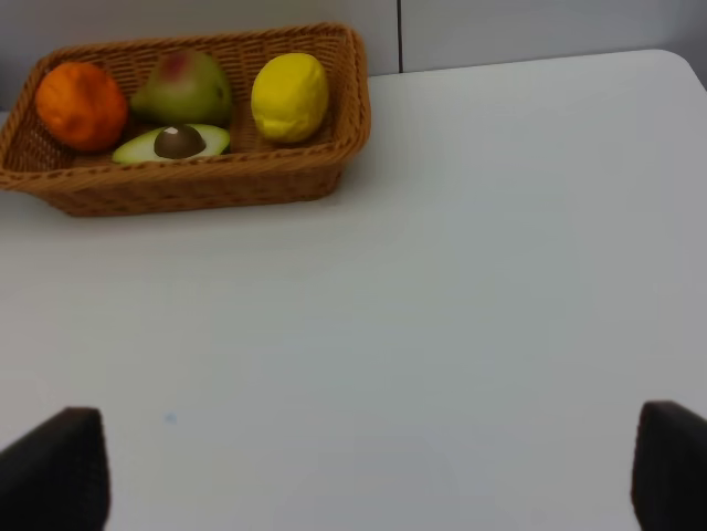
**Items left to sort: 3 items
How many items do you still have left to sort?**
I have 3 items left to sort.

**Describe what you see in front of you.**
A brown woven basket sits at the back left of a plain white table, holding an orange fruit, a green and reddish pear, a yellow lemon-like fruit and a halved avocado with its pit. The rest of the table is mostly empty. Dark, blurry gripper tips show at the lower left and right edges.

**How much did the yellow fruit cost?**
Can't tell from the photo.

**In this picture, how far from the camera is the point at [200, 326]? (in mm)**
475

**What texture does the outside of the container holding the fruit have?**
A woven, wicker-like texture.

**Distance of the point at [86, 476] from the lens? (in mm)**
111

